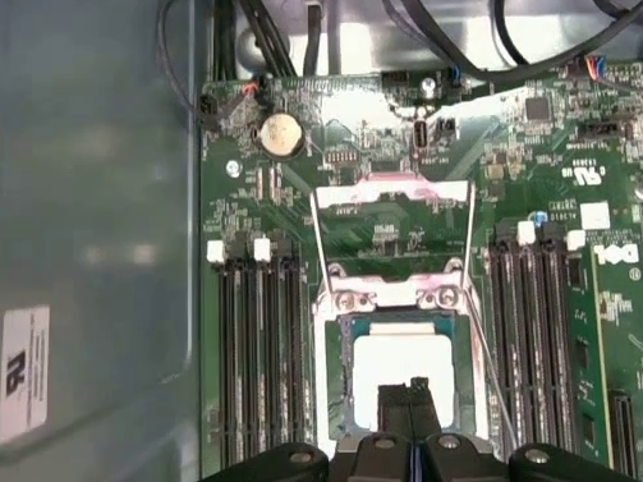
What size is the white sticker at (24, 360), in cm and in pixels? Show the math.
Actual size ~ 3.0 cm
Edges: (22, 434), (26, 309)
Size in the image = sqrt((26 - 22)**2 + (434 - 309)**2) = 125 px
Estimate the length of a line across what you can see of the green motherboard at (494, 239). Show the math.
Actual size ~ 16.6 cm
Edges: (493, 88), (496, 449)
Size in the image = sqrt((496 - 493)**2 + (449 - 88)**2) = 361 px
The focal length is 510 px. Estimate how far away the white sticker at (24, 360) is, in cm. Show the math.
Depth = focal length * actual size / size in the image = 510 * 3.0 / 125 = 12.2 cm
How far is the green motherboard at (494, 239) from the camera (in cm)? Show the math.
Depth = focal length * actual size / size in the image = 510 * 16.6 / 361 = 23.5 cm
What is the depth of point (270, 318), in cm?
22.8
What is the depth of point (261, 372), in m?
0.229
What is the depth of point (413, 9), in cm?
19.2
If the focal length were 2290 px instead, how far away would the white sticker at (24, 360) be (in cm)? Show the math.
Depth = focal length * actual size / size in the image = 2290 * 3.0 / 125 = 55.0 cm
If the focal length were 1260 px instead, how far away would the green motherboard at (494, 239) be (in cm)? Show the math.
Depth = focal length * actual size / size in the image = 1260 * 16.6 / 361 = 57.9 cm
